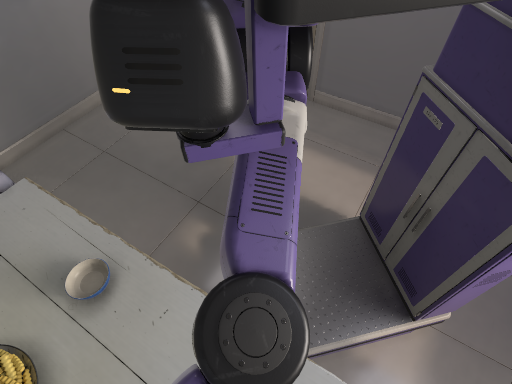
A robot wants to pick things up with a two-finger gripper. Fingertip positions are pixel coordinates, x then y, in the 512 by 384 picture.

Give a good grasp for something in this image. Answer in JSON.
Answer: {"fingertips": [[74, 305], [118, 276]]}

